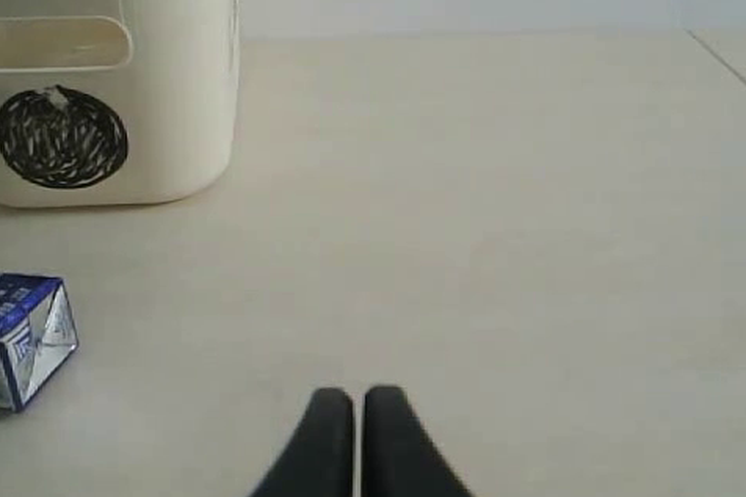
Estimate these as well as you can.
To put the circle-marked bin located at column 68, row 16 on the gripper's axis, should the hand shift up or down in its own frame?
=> up
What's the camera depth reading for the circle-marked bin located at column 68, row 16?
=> approx. 379 millimeters
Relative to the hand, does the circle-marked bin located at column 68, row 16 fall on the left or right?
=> left
